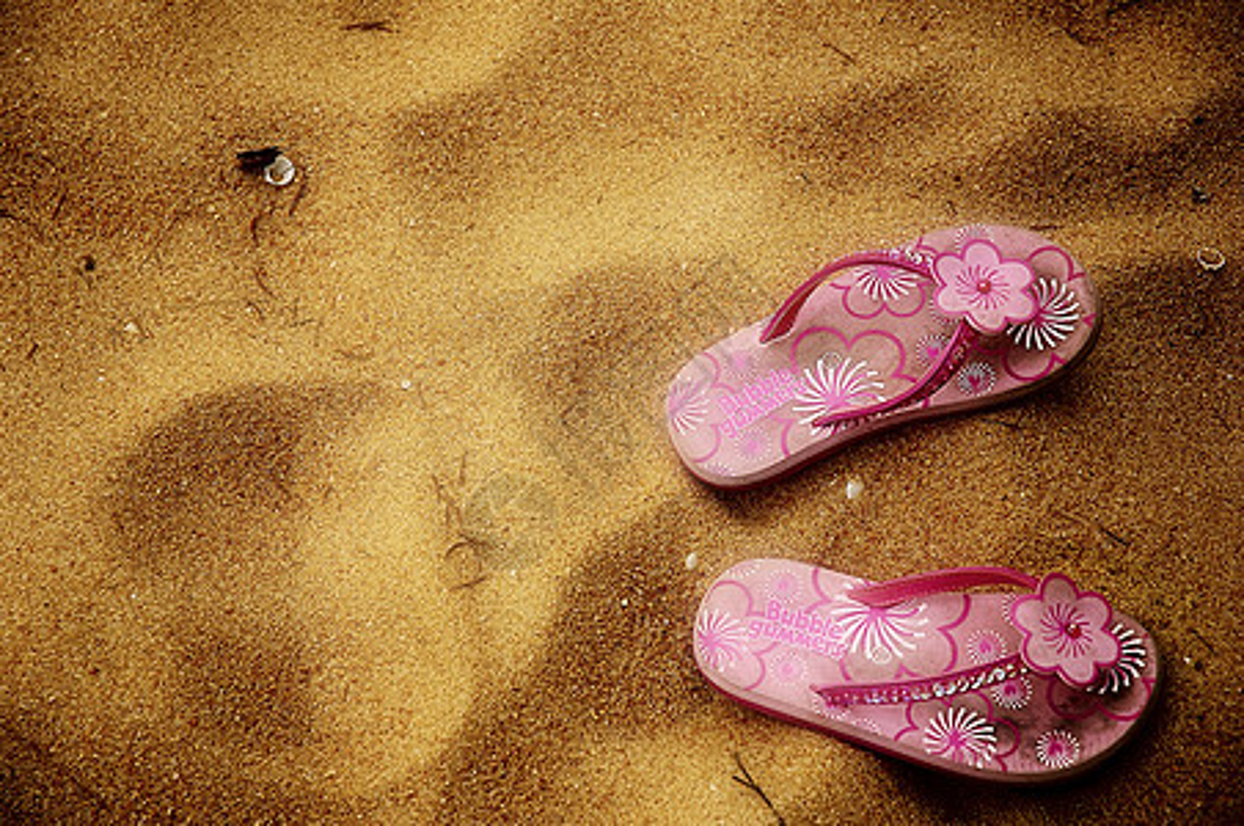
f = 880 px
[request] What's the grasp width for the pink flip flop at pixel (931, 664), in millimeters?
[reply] 99 mm
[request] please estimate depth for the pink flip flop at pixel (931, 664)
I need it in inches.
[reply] 18.0 in
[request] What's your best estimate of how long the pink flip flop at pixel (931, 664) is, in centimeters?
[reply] 23.5 cm
